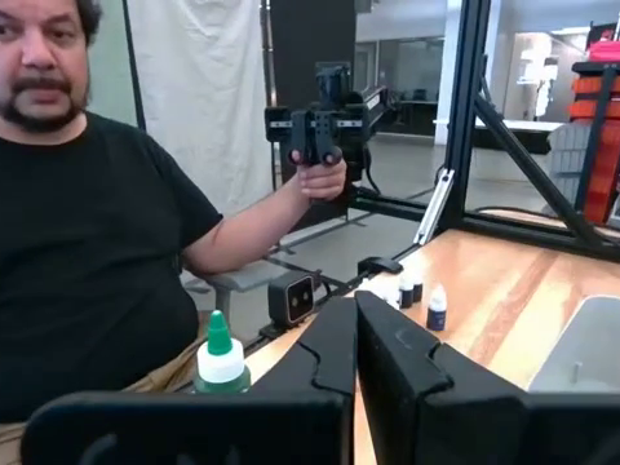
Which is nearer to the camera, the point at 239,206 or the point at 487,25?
the point at 487,25

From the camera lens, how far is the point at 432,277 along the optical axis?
572 mm

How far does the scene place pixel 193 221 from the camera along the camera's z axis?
2.867ft

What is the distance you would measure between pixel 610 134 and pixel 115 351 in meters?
2.45

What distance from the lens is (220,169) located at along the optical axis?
2.40 meters

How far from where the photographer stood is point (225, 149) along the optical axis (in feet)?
7.90

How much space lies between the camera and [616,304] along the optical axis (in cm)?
33.9

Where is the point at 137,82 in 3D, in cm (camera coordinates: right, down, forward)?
(-80.1, -70.0, 195.3)

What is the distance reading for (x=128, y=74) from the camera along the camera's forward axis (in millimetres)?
1908

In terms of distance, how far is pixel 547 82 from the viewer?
14.236 feet

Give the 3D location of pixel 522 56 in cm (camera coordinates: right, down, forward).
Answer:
(226.5, -187.9, 443.6)

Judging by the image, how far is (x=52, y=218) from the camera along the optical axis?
1.983 feet

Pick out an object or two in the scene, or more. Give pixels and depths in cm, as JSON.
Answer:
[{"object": "black shirt", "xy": [41, 246], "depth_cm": 58.6}]

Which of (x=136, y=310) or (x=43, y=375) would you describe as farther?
(x=136, y=310)

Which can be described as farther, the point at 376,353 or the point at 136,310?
the point at 136,310

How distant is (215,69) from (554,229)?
2.03m

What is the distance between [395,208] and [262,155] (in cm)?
191.9

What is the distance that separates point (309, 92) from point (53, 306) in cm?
260.0
